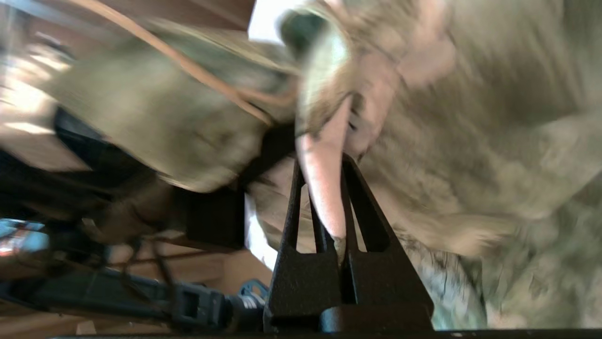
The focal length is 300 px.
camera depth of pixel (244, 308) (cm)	64.4
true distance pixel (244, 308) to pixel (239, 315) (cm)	2.1
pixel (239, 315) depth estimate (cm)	62.7
